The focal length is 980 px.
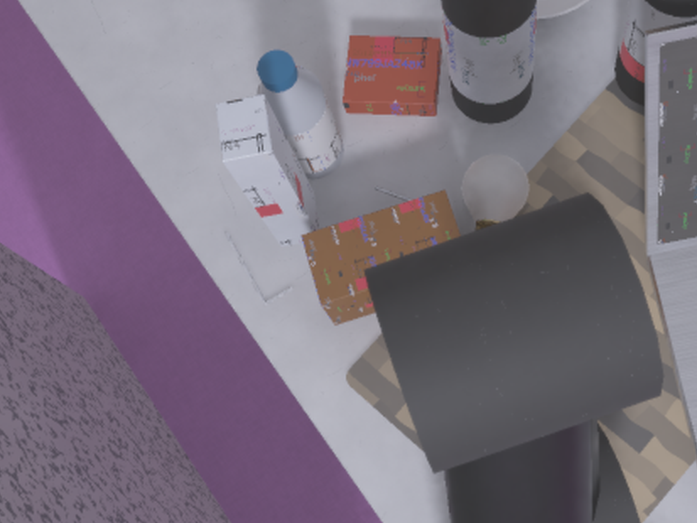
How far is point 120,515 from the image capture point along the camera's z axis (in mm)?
1065

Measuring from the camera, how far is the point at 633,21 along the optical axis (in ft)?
2.607

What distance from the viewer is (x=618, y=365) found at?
411 mm

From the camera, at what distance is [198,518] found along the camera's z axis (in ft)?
4.443

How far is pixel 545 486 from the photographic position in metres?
0.464

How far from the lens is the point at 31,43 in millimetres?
1846

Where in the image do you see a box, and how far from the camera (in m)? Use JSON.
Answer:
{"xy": [370, 247], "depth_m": 0.813}

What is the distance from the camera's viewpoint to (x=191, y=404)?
158.8 centimetres

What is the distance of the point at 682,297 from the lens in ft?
2.681

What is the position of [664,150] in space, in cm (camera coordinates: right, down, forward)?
(24.8, -8.7, 76.3)
